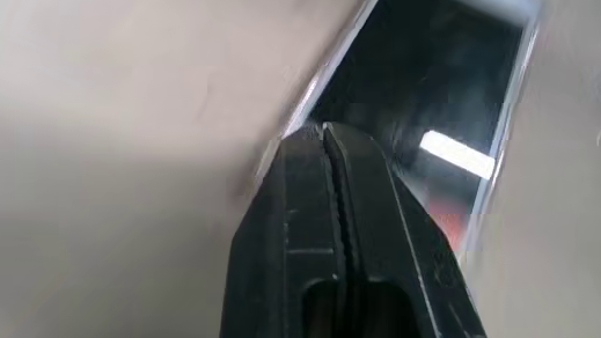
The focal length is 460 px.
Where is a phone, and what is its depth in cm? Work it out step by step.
Location: (424, 72)
Opposite edges: (346, 30), (508, 131)
Size in the image = sqrt((508 - 346)^2 + (131 - 30)^2) = 191 px
Physical size: about 5.8 cm
Distance from the camera = focal length * physical size / size in the image = 460 * 5.8 / 191 = 14.0 cm
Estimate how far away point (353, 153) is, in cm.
7.5
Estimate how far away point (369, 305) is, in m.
0.058
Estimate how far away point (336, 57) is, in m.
0.140
